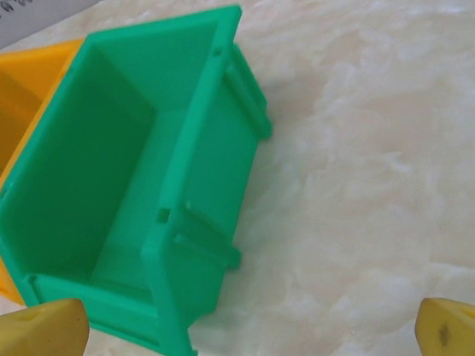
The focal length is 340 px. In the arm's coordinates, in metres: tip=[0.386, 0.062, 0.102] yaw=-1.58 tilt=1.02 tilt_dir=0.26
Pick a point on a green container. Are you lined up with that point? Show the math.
Green container: pixel (114, 213)
Where the gripper would land if lowered straight down: (324, 342)
Gap right in the image ≈ -0.144 m
Gap up in the image ≈ 0.093 m
Image right, in the arm's axes = (cos(yaw), sin(yaw)) = (cos(-1.58), sin(-1.58)) = (-0.009, -1.000)
Image up, in the arm's axes = (-sin(yaw), cos(yaw)) = (1.000, -0.009)
Move = gap right * image right + gap up * image up = -0.144 * (-0.009, -1.000) + 0.093 * (1.000, -0.009) = (0.094, 0.143) m
New position = tip + move = (0.386, 0.062) + (0.094, 0.143) = (0.480, 0.205) m
Distance to move = sqrt(0.094^2 + 0.143^2) = 0.171 m
Lined up (within 0.02 m)? 0.171 >= 0.02, so no
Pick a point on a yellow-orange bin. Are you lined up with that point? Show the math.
Yellow-orange bin: pixel (17, 82)
Where the gripper would land if lowered straight down: (324, 342)
Gap right in the image ≈ -0.228 m
Gap up in the image ≈ 0.209 m
Image right, in the arm's axes = (cos(yaw), sin(yaw)) = (cos(-1.58), sin(-1.58)) = (-0.009, -1.000)
Image up, in the arm's axes = (-sin(yaw), cos(yaw)) = (1.000, -0.009)
Move = gap right * image right + gap up * image up = -0.228 * (-0.009, -1.000) + 0.209 * (1.000, -0.009) = (0.211, 0.226) m
New position = tip + move = (0.386, 0.062) + (0.211, 0.226) = (0.597, 0.288) m
Distance to move = sqrt(0.211^2 + 0.226^2) = 0.309 m
Lined up (within 0.02 m)? 0.309 >= 0.02, so no
